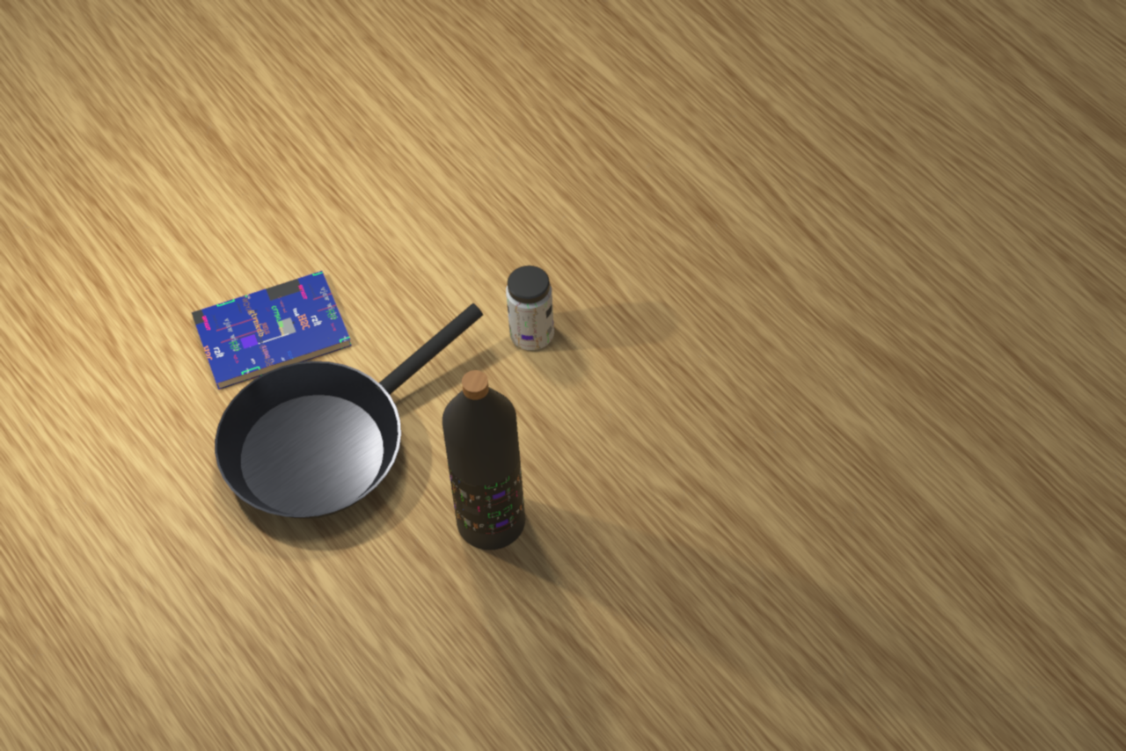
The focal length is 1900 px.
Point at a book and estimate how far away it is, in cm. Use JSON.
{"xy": [271, 329], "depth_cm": 258.7}
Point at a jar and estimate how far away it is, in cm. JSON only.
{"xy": [530, 308], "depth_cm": 249.0}
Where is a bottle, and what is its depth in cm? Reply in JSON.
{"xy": [484, 464], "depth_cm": 223.3}
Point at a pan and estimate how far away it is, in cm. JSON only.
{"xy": [318, 432], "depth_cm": 250.3}
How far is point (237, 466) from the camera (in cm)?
246.7
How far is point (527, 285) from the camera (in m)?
2.487
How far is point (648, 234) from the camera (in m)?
2.683
